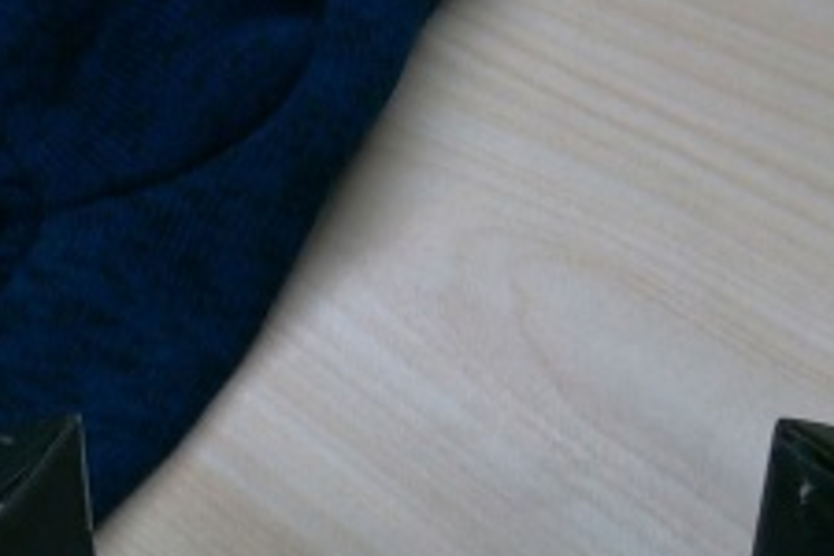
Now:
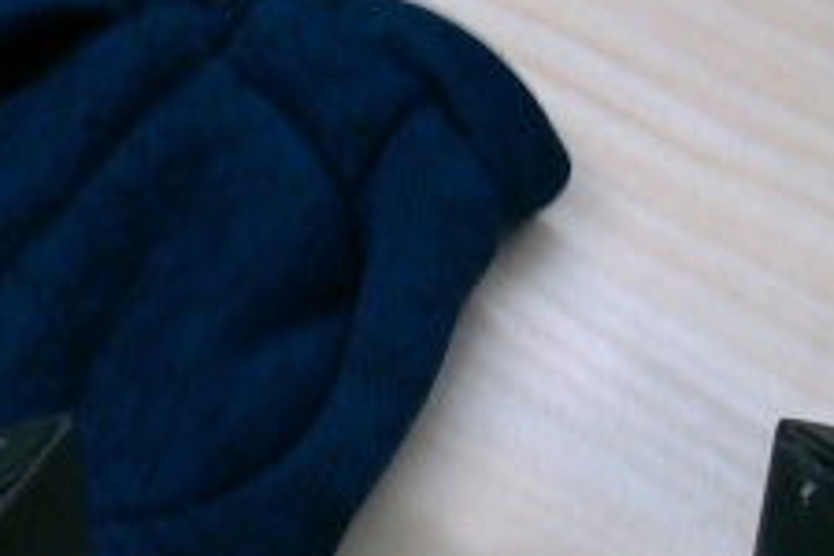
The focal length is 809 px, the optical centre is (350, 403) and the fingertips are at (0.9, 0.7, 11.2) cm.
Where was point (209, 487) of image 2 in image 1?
[195, 150]
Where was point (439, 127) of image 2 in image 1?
out of view
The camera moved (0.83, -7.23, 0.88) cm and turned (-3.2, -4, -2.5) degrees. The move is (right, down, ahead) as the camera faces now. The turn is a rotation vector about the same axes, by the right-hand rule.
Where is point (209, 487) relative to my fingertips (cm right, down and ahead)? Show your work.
Match in image 1: (195, 150)
Lens distortion: small
Without the rotation = (195, 150) rotated by (3.2, 4, 2.5) degrees = (263, 97)
Parallax in y = 97 - 487 = -390 px
Pixels from centre = 97 - 403 = -306 px
Depth = (focal length * move down - pixels from centre * move ahead) / parallax = (809 * (-7.23) - (-306) * 0.88) / (-390) = (-5849.07 - (-269.28)) / (-390) = -5579.79 / (-390) = 14.3 cm
Right of the camera = (x - centre x) * depth / focal length = (209 - 350) * 14.3 / 809 = -2.5 cm
Down from the camera = (y - centre y) * depth / focal length = (487 - 403) * 14.3 / 809 = 1.5 cm
Offset = (right, down, depth) - fingertips = (-2.5, 1.5, 14.3) - (0.9, 0.7, 11.2) = (-3.4, 0.8, 3.1) cm
Would closing now pinch that exact spot? no
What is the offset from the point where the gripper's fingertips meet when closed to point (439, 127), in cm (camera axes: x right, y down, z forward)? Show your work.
Match in image 1: out of view, so can't triangulate
Depth ≈ 15.9 cm
Right of the camera = (x - centre x) * depth / focal length = (439 - 350) * 15.9 / 809 = 1.7 cm
Down from the camera = (y - centre y) * depth / focal length = (127 - 403) * 15.9 / 809 = -5.4 cm
Offset = (right, down, depth) - fingertips = (1.7, -5.4, 15.9) - (0.9, 0.7, 11.2) = (0.8, -6.1, 4.7) cm
Would closing now pinch that exact spot? no
